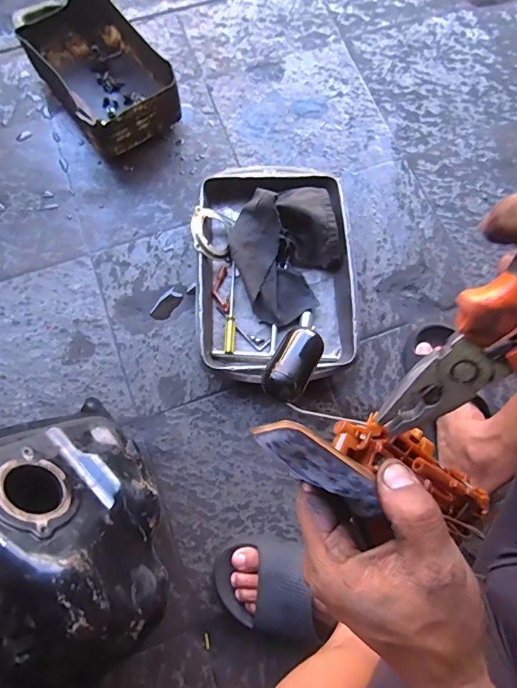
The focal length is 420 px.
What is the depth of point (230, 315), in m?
0.669
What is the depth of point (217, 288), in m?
0.685
